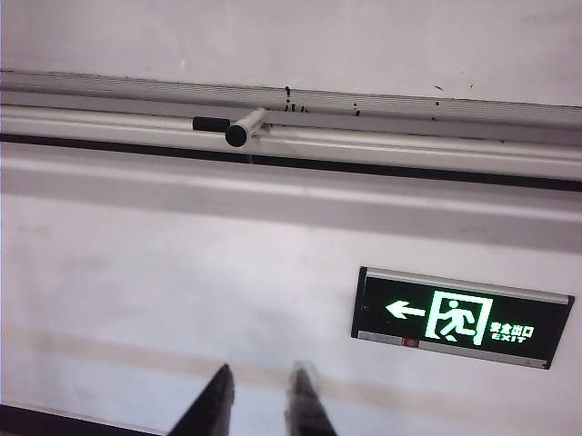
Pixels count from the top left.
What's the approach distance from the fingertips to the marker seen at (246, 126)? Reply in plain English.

In the gripper's forward direction, the gap from the tips to the marker seen at (246, 126) measures 214mm.

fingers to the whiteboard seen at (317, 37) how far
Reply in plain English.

Right now, the whiteboard seen at (317, 37) is 329mm from the gripper tips.

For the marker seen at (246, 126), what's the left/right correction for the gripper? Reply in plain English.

Measured sideways from the fingers, the position of the marker seen at (246, 126) is 30mm to the left.

